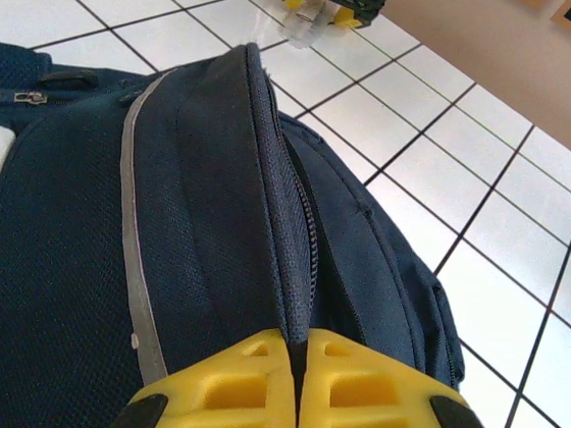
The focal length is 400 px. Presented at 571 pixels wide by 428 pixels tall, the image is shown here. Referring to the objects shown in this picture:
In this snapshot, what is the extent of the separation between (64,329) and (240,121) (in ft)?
0.341

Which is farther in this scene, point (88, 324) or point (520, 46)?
point (520, 46)

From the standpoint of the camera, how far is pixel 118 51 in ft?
1.298

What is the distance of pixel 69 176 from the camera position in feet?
0.603

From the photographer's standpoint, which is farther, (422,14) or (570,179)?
(422,14)

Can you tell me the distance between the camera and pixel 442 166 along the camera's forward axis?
445mm

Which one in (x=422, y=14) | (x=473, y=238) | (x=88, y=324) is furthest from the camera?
(x=422, y=14)

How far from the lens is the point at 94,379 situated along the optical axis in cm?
14.1

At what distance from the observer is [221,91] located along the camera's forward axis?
0.139 m

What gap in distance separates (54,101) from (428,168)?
1.165ft

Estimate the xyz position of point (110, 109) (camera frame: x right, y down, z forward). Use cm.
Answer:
(-8.6, -5.1, 19.6)

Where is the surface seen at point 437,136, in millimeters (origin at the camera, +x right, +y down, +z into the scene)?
(181, -93, 476)

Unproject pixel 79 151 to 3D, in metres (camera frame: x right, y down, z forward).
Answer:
(-0.097, -0.030, 0.188)

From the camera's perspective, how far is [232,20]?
488 mm

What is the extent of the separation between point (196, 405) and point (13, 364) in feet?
0.432

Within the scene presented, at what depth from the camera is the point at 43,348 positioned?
152 millimetres

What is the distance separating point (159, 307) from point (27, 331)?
0.248ft

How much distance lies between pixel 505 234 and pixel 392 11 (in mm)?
436

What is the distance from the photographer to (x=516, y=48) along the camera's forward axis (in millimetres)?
578

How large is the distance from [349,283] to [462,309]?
19.3 centimetres

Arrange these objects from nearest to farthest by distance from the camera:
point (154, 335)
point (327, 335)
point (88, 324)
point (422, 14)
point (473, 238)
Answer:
point (327, 335)
point (154, 335)
point (88, 324)
point (473, 238)
point (422, 14)

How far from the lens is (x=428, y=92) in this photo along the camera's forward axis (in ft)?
1.733

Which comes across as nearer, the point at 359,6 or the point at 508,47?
the point at 359,6
